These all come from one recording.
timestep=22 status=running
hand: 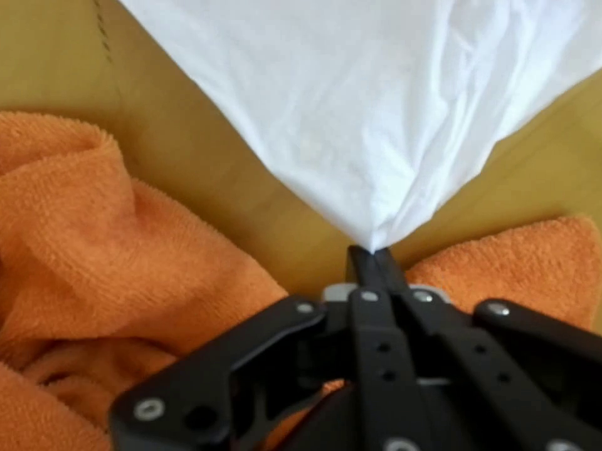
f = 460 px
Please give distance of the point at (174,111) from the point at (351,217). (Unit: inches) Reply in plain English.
A string stretched from the point at (174,111) to the point at (351,217) would measure 3.3 inches.
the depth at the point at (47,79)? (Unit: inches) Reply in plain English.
In this image, the depth of the point at (47,79) is roughly 6.7 inches.
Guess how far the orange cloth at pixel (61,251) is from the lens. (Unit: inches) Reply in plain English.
The distance between the lens and the orange cloth at pixel (61,251) is 5.8 inches.
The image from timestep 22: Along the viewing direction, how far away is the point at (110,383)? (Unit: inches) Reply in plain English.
The distance from the camera to the point at (110,383) is 7.1 inches.
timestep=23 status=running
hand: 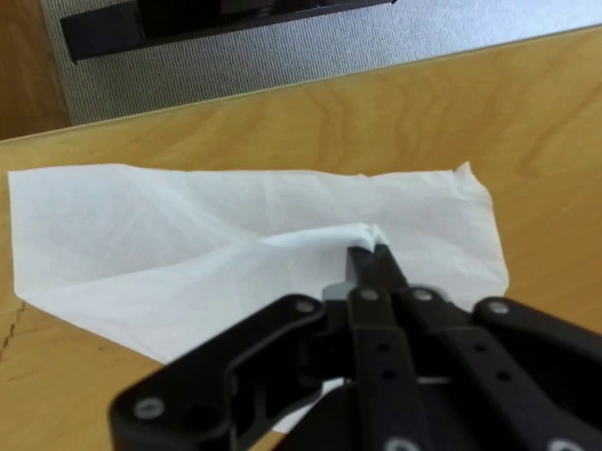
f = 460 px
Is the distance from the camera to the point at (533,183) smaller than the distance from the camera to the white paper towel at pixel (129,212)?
No.
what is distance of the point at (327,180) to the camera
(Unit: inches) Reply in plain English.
The estimated depth of the point at (327,180) from the camera is 7.9 inches.
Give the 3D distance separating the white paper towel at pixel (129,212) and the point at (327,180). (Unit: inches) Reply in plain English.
The estimated distance from the point at (327,180) to the white paper towel at pixel (129,212) is 3.3 inches.
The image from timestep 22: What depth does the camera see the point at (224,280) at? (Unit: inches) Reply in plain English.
The range from the camera to the point at (224,280) is 7.3 inches.
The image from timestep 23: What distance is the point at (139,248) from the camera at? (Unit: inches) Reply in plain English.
Measured from the camera, the point at (139,248) is 7.4 inches away.
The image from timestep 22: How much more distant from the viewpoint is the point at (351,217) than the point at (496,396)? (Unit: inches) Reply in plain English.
The extra depth of the point at (351,217) over the point at (496,396) is 3.1 inches.
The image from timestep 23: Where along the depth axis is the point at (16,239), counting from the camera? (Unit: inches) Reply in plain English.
The point at (16,239) has a depth from the camera of 7.1 inches.
